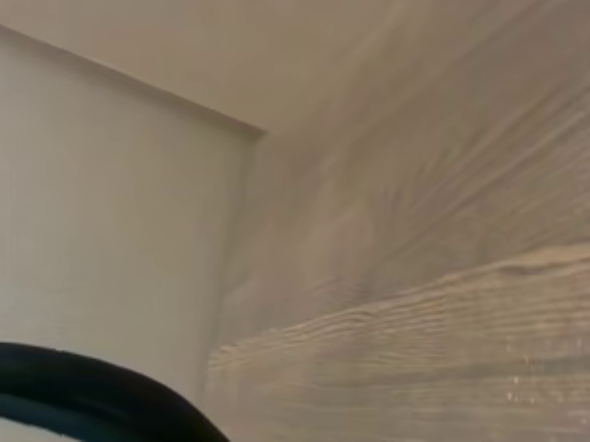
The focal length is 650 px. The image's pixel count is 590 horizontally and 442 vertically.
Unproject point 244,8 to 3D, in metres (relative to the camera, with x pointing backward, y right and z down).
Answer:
(-0.830, -0.064, -0.267)

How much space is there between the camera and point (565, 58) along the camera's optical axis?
17.77 inches

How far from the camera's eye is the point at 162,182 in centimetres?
107.4

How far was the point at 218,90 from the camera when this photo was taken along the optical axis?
102.2cm

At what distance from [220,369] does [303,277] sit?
0.888 ft

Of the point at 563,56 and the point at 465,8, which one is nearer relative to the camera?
the point at 563,56

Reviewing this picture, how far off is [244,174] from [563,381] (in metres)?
0.821

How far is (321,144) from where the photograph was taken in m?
0.837

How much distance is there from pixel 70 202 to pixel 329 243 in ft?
1.587

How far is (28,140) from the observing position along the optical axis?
1.010 metres

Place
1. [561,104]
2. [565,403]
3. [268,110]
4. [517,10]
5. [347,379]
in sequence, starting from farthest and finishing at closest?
[268,110] > [347,379] > [517,10] > [561,104] > [565,403]

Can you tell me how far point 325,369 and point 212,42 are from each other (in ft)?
1.636

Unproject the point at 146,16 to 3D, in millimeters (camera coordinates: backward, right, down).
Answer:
(-888, -199, -274)

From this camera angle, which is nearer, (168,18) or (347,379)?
(347,379)

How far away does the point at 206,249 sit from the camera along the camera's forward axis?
3.529 ft

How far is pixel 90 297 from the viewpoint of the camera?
990 mm

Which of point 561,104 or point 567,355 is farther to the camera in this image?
point 561,104

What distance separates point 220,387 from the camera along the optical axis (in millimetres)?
926

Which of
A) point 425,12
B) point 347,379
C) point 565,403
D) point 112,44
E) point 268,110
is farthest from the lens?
point 268,110

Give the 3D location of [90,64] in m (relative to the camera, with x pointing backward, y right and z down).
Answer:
(-1.072, -0.332, -0.253)

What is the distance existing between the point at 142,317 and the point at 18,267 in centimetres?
19.5

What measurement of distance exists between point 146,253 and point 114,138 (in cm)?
19.5

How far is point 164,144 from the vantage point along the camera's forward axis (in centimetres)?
109.0
